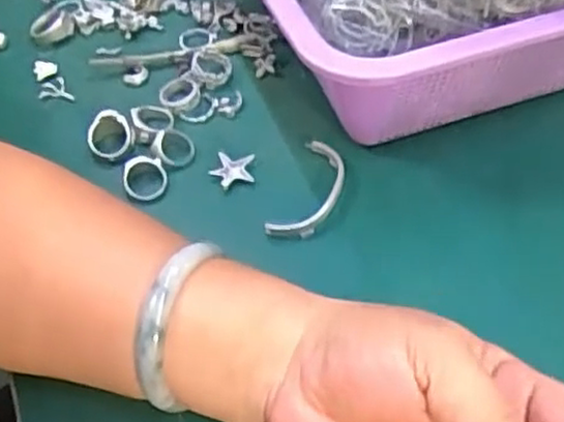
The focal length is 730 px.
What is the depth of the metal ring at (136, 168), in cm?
39.0
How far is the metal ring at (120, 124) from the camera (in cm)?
41.0
